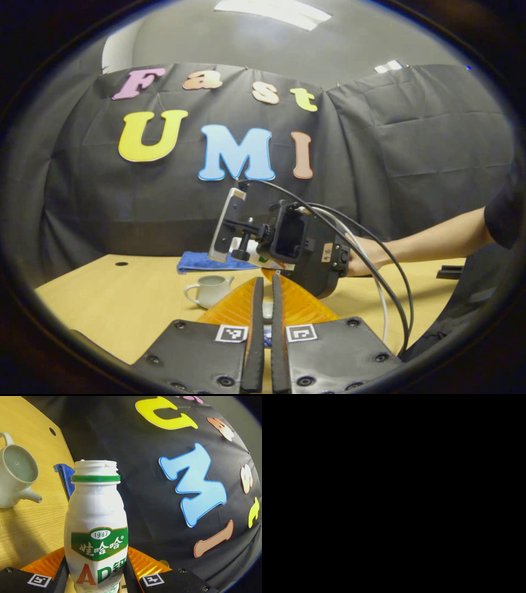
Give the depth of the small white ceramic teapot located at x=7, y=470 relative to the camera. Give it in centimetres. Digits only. 7.4
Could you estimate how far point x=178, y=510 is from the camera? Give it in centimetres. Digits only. 52.7
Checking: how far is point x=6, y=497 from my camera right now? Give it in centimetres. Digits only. 9.1
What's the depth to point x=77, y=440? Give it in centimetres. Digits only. 52.2
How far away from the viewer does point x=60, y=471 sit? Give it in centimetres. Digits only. 35.5
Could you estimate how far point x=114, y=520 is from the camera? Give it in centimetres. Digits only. 8.2
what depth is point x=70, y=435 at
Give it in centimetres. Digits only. 51.5
